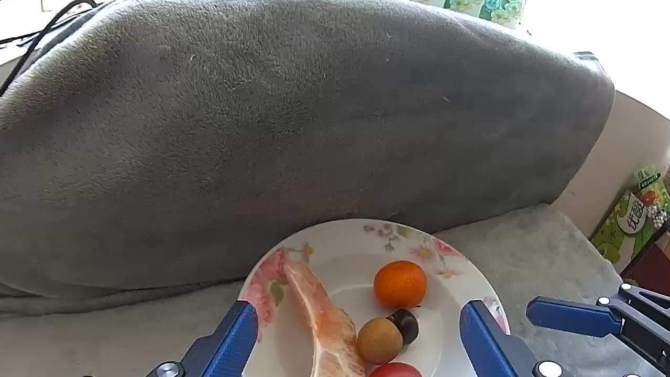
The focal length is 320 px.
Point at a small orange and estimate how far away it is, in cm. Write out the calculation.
Pixel: (399, 285)
Endpoints: (373, 287), (427, 282)
Span in pixels = sqrt((427 - 373)^2 + (287 - 282)^2) = 54 px
True span ≈ 3.7 cm
Distance from the camera = focal length * true span / span in pixels = 320 * 3.7 / 54 = 21.9 cm
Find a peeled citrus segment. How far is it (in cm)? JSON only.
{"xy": [331, 345], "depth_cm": 16.6}
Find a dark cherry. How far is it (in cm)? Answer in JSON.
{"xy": [406, 324], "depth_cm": 19.7}
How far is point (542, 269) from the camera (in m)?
0.285
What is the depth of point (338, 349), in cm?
16.6
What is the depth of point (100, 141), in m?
0.109
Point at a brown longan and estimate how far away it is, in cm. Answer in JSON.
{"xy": [380, 340], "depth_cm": 17.3}
